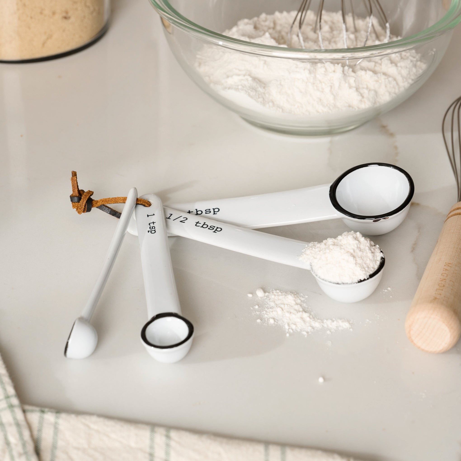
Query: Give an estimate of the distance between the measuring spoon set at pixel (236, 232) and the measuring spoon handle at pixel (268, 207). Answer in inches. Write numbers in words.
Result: one inch
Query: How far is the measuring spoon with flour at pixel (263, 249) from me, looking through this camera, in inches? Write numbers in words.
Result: fifteen inches
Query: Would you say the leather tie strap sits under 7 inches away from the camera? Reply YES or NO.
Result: NO
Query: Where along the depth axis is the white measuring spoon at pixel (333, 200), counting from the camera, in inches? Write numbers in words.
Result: sixteen inches
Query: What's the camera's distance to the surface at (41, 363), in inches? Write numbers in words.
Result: fourteen inches
